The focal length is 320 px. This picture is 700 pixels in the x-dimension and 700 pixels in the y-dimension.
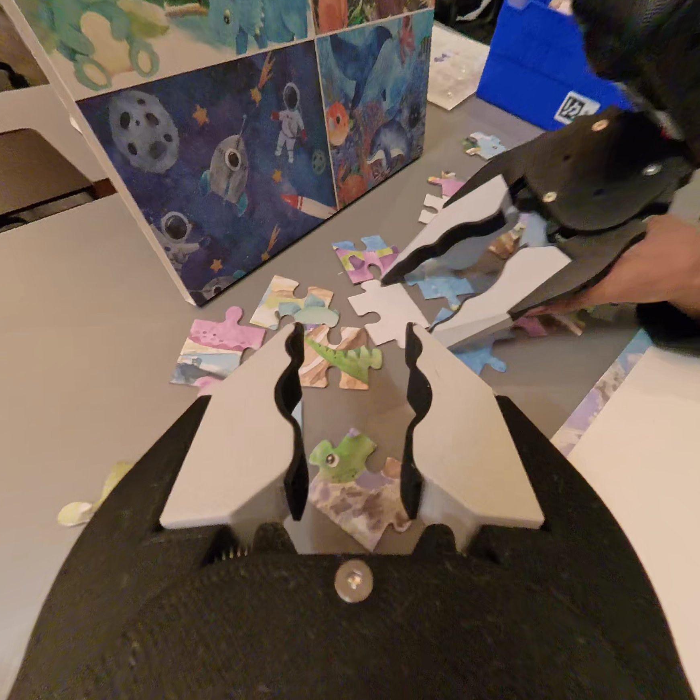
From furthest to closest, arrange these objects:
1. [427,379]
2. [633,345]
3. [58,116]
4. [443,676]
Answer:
[58,116] → [633,345] → [427,379] → [443,676]

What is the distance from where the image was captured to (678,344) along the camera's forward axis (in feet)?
0.831

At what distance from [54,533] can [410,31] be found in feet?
1.337

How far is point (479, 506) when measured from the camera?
0.063m

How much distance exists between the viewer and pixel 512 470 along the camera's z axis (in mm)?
70

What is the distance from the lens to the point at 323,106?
0.772 ft

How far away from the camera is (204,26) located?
0.536ft

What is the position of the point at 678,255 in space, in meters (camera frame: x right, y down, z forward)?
(0.200, -0.057, 0.192)

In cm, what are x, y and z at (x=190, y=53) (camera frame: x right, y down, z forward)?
(-7.6, -14.2, 16.3)

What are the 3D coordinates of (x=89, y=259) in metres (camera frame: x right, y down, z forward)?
(-0.178, -0.061, 0.229)

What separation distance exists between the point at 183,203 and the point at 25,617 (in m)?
0.201

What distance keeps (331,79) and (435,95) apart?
29.2 cm

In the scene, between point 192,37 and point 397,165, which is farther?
point 397,165

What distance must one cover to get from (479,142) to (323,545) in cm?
45.7

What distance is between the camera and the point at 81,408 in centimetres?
17.7

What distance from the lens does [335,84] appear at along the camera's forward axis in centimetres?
23.6

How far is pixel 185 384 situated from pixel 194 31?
0.573ft

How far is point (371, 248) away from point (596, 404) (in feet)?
0.677

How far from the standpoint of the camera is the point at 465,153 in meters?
0.382

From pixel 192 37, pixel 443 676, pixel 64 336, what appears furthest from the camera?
pixel 64 336

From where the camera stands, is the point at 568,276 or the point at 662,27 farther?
the point at 568,276

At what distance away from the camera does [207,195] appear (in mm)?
195
